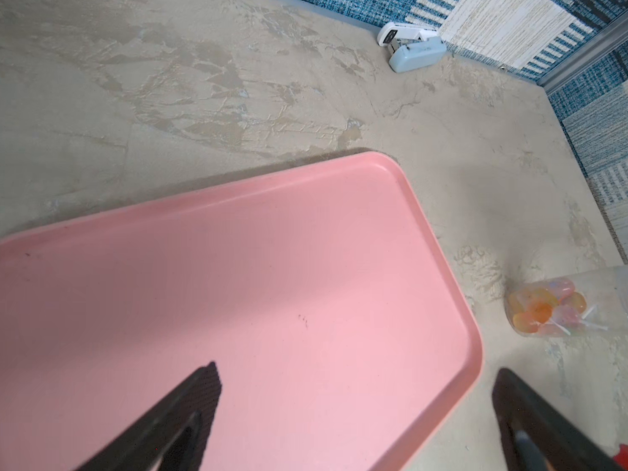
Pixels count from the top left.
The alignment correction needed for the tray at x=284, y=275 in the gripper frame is 2.1 in to the left and 1.5 in down.
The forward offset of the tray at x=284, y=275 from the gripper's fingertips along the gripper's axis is 4.3 in.
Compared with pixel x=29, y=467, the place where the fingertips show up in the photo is higher.
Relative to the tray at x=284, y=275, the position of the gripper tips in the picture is lower.
